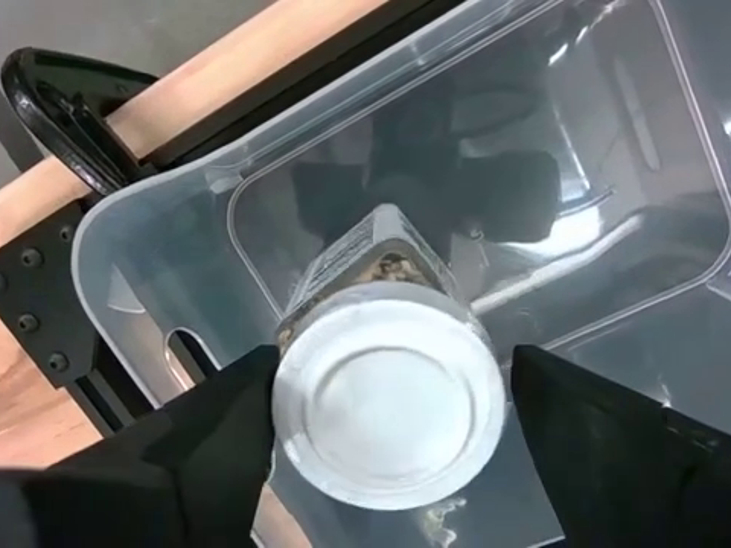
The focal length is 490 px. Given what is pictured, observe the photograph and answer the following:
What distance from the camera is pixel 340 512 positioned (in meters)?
0.238

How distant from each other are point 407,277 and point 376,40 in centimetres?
10.0

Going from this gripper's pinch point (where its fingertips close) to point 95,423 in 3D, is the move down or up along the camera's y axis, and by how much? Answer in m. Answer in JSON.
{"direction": "down", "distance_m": 0.047}

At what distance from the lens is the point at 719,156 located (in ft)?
0.595

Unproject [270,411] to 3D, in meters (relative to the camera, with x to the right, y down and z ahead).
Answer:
(-0.018, 0.027, 0.095)

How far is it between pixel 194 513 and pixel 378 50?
14.8 centimetres

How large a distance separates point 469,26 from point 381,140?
0.158 feet

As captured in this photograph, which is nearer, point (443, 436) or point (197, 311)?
point (443, 436)

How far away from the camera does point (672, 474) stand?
0.061m

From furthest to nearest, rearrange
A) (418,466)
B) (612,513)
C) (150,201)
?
1. (150,201)
2. (418,466)
3. (612,513)

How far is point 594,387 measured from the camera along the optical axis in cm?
8.3

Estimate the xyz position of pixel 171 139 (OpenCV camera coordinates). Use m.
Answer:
(-0.071, -0.049, 0.179)

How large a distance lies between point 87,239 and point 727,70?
21.1 centimetres

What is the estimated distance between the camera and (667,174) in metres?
0.182

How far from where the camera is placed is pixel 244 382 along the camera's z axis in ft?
0.275

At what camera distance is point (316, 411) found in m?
0.093

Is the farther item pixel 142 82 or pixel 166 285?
pixel 142 82

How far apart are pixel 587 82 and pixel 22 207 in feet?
0.758

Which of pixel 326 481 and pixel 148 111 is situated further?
pixel 148 111

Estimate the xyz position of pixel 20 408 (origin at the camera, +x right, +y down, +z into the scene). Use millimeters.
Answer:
(-172, 67, 239)

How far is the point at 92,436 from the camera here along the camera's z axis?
24.0 centimetres

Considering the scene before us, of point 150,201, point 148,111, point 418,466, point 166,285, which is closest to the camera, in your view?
point 418,466

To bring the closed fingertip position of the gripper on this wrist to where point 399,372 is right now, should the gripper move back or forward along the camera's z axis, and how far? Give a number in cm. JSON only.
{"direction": "back", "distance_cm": 1.9}

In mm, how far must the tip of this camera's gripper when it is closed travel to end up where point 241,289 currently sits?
111

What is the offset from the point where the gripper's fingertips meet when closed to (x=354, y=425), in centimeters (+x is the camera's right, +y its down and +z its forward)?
(-0.9, 0.9, -1.7)

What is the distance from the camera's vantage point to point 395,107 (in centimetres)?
18.0

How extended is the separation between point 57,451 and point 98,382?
0.070 m
